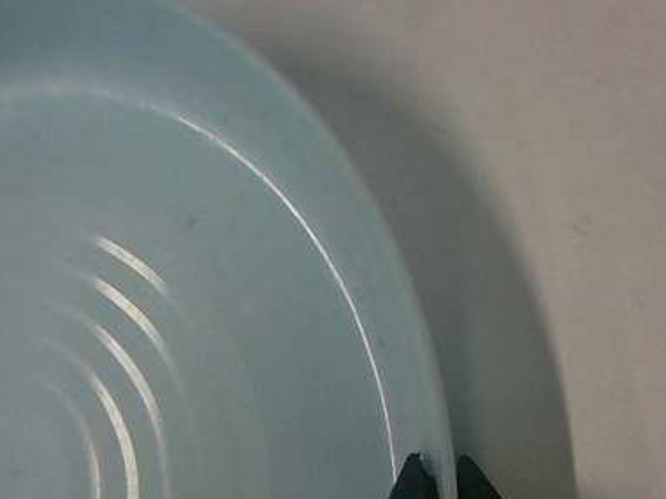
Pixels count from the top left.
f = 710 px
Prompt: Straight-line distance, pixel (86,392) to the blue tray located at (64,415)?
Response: I get 6 mm.

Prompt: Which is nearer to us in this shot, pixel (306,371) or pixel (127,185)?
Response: Going with pixel (306,371).

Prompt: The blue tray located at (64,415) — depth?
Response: Somewhere near 121 mm.

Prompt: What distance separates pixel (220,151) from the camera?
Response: 122 mm.

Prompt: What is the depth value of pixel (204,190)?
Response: 121 mm, roughly.

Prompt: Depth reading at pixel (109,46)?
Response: Depth: 127 mm.

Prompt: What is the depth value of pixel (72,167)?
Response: I'd estimate 134 mm.

